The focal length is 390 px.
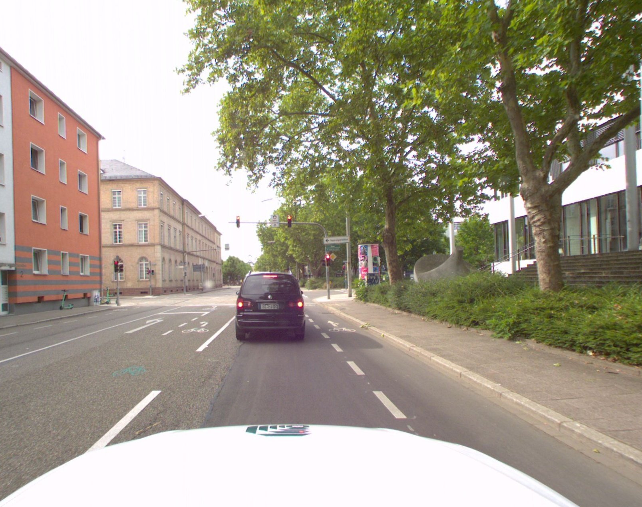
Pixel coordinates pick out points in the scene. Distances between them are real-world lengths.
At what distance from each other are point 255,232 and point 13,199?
53735 mm

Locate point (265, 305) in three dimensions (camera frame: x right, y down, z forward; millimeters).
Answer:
(-1359, 1212, 9007)

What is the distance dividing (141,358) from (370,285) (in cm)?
1830

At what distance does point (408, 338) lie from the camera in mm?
9299

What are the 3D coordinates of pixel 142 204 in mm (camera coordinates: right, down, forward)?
(-20989, -5738, 43429)

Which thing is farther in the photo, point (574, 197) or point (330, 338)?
point (574, 197)

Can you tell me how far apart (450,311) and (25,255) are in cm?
1972

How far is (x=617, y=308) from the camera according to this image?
6678mm

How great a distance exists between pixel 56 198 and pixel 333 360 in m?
21.6

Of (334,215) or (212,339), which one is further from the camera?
(334,215)

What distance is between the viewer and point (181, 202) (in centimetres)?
5537

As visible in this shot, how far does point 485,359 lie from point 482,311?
9.54 ft

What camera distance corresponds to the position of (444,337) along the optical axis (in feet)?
29.9

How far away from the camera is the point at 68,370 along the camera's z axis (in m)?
6.07

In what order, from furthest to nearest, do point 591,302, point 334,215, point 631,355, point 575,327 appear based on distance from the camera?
point 334,215
point 591,302
point 575,327
point 631,355

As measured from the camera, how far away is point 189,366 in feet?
21.3

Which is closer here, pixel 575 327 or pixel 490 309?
pixel 575 327

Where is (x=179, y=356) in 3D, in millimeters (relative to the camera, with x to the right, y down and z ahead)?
(-2845, 2017, 7311)

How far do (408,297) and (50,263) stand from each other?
19257 millimetres

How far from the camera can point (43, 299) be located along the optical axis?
1918 centimetres

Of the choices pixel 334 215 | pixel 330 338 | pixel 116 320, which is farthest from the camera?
pixel 334 215

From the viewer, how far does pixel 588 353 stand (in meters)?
6.70

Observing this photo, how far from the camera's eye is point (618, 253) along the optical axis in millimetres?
17037
